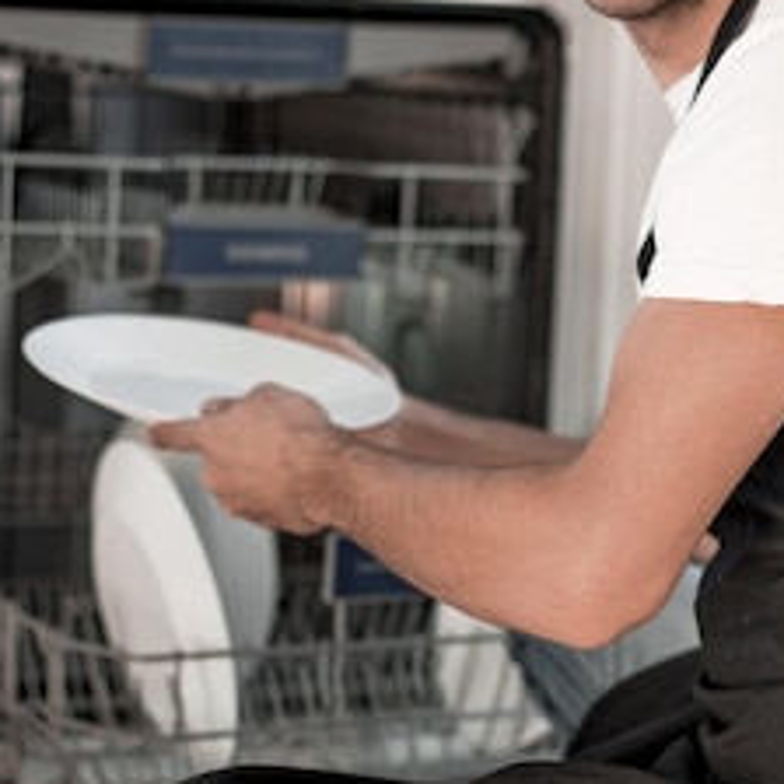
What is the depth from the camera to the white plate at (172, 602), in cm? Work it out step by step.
Edges: (115, 438), (203, 768)
Actual size across the line of sight ≈ 27.4 cm
Size in the image = sqrt((203 - 115)^2 + (768 - 438)^2) = 342 px
Focal length ≈ 3040 px
Distance from the camera = focal length * actual size / size in the image = 3040 * 27.4 / 342 = 243.6 cm
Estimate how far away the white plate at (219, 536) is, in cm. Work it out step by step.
Edges: (129, 425), (255, 652)
Actual size across the line of sight ≈ 22.7 cm
Size in the image = sqrt((255 - 129)^2 + (652 - 425)^2) = 260 px
Distance from the camera = focal length * actual size / size in the image = 3040 * 22.7 / 260 = 265.4 cm
